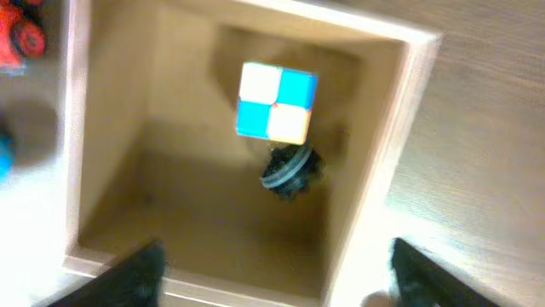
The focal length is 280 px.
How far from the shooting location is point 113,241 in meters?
0.208

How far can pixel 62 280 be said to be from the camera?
303mm

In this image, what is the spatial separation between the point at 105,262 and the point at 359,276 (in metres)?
0.238

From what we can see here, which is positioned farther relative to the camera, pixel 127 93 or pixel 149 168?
pixel 149 168

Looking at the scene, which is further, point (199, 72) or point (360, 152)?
point (199, 72)

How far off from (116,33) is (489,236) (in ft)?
1.226

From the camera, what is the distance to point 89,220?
19.8 centimetres

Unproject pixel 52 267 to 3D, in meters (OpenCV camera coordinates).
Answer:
(-0.238, 0.125, 0.299)

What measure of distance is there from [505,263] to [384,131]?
248mm

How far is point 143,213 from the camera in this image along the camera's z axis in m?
0.258

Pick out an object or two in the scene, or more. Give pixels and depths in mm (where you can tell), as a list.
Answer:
- cube (276, 101): 200 mm
- box (409, 111)

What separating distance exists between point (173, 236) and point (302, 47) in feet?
0.646

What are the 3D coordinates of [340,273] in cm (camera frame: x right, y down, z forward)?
(4.5, 7.8, 17.8)

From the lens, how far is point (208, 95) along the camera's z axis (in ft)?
0.826

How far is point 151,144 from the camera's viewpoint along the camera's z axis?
263 millimetres

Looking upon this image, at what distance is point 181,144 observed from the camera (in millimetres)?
263

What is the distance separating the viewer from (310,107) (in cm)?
20.2

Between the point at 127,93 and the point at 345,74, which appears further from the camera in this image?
the point at 345,74
